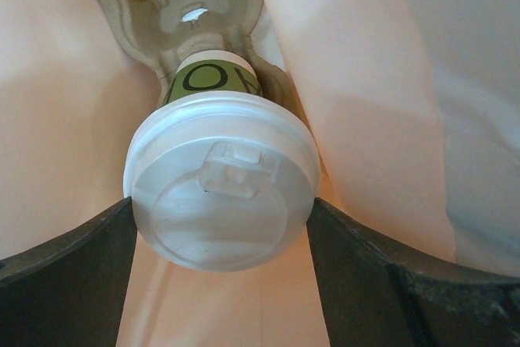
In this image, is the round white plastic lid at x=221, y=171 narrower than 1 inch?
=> No.
